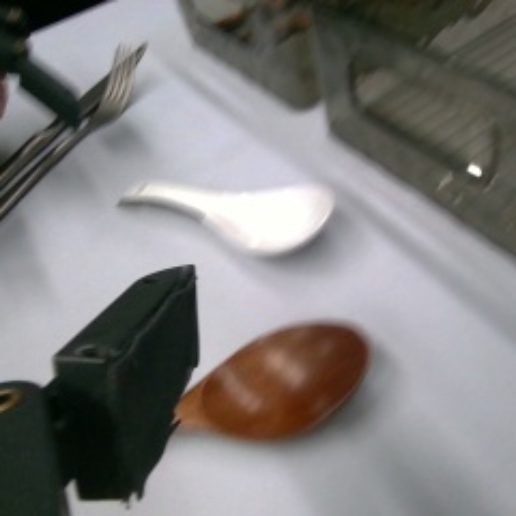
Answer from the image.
Query: Wider than 70 millimeters? I mean the wooden spoon near x=289, y=379.
Result: no
Query: Who is nearer to the camera, the wooden spoon near x=289, y=379 or the white spoon near x=269, y=220?
Result: wooden spoon
Query: Along whichever side is longest, how long is the wooden spoon near x=289, y=379 in mm? Number only.
Result: 68
